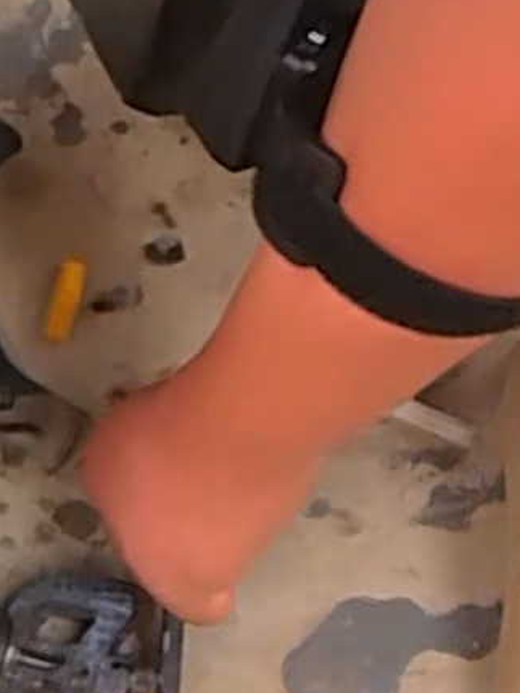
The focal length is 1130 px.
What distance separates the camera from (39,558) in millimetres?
519

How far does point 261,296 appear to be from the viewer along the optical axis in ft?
1.04

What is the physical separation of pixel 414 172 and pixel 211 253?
0.39 meters

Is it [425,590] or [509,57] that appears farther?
[425,590]

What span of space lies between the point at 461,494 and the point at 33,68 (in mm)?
360

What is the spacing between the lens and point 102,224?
62.5cm

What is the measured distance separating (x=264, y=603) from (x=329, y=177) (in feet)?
0.92

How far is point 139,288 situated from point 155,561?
22.0cm

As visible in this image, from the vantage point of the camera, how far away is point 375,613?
0.51 metres

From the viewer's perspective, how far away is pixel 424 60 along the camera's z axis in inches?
9.64

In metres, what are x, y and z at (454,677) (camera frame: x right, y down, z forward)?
(0.086, 0.147, 0.500)

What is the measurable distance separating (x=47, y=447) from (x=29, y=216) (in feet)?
0.48

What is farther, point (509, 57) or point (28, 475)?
point (28, 475)

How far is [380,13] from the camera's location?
0.27 meters

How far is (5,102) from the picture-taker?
666 mm

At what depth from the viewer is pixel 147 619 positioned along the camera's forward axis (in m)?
0.50

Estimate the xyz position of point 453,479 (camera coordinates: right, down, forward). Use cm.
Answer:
(9.2, 6.5, 55.1)

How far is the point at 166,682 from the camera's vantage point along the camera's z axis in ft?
1.55

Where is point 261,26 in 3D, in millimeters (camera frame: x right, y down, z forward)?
(0, -156, 566)

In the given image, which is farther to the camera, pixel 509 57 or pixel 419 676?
pixel 419 676

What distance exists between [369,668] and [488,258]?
0.29 meters
